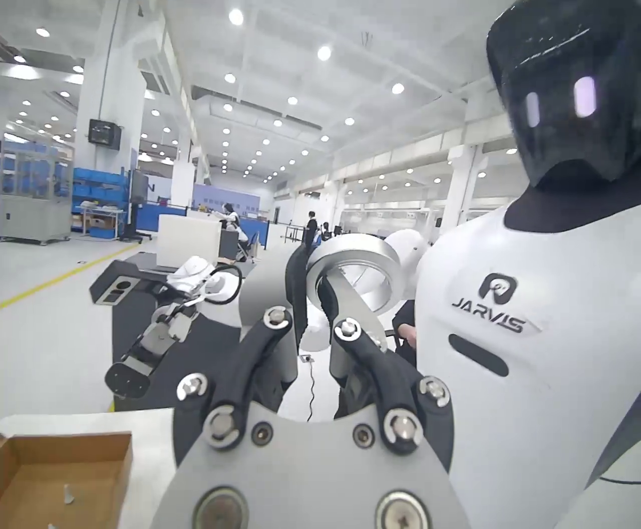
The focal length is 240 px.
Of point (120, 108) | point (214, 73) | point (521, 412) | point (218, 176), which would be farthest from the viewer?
point (218, 176)

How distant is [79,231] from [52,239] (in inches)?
43.28

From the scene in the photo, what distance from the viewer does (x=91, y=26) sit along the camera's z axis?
4.075 m

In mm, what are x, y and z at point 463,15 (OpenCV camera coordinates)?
(2292, -3827, 3241)

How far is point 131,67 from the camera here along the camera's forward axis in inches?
178.81

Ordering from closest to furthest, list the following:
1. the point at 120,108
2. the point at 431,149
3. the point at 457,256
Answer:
the point at 457,256 < the point at 120,108 < the point at 431,149

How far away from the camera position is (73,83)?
4.629 meters

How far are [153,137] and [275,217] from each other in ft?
13.828

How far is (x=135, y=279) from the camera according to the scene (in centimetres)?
33.4

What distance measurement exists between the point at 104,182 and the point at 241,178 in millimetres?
3605

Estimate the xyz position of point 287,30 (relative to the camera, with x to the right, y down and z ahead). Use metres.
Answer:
(-0.463, -4.306, 4.106)

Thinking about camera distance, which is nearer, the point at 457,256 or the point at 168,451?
the point at 457,256

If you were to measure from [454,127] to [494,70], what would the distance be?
7344mm

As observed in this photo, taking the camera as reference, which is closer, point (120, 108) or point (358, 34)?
point (358, 34)

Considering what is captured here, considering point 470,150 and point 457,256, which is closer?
point 457,256

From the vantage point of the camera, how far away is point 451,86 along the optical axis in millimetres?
4685

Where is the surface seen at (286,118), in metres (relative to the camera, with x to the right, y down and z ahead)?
(-0.776, -4.383, 6.941)

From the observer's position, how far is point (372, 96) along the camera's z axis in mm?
5445

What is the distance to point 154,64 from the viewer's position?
4.859 m

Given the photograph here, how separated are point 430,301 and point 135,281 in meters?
0.412

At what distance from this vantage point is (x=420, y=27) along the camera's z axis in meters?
3.588

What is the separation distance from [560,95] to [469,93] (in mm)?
6545

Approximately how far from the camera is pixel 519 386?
0.216 m
